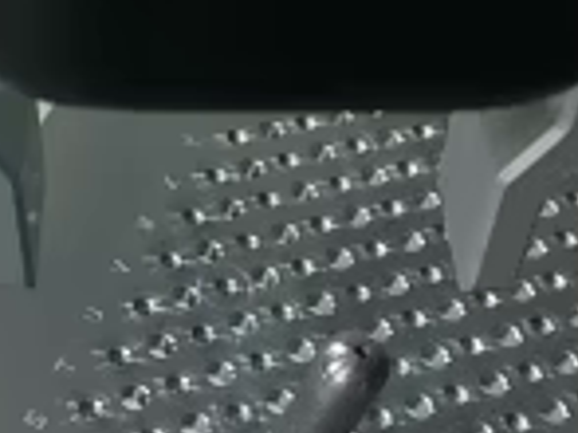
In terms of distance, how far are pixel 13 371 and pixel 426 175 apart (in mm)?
168

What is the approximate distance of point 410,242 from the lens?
0.420m

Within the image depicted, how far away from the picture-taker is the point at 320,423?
20.6 cm

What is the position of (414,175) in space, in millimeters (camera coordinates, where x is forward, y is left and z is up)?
(434, -45, 15)

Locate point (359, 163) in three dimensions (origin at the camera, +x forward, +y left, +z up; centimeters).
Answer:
(43.1, -2.5, 1.9)

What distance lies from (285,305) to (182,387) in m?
0.047

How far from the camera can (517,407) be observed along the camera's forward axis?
1.276 ft

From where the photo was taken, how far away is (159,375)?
360 millimetres

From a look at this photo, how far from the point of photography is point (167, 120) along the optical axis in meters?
0.419

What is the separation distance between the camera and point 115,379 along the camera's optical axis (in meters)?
0.356

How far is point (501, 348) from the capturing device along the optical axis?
40.1 centimetres

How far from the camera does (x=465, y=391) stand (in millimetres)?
388

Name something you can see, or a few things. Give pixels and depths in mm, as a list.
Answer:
- post (312, 427): 208 mm
